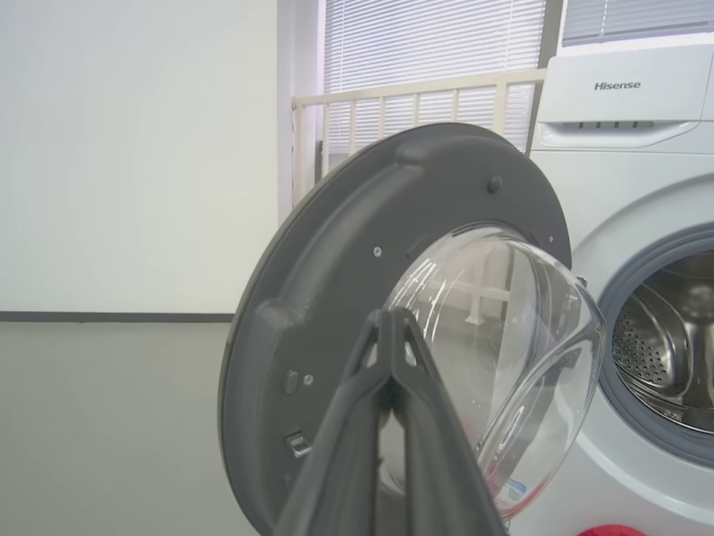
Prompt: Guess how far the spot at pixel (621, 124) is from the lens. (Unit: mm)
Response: about 449 mm

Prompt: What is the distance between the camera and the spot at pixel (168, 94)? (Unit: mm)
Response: about 1577 mm

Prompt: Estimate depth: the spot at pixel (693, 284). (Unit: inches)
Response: about 26.3 in

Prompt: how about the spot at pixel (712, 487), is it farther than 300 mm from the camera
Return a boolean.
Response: true

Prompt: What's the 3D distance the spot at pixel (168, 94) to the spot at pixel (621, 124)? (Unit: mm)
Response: about 1678 mm

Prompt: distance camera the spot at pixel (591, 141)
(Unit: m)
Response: about 0.469 m

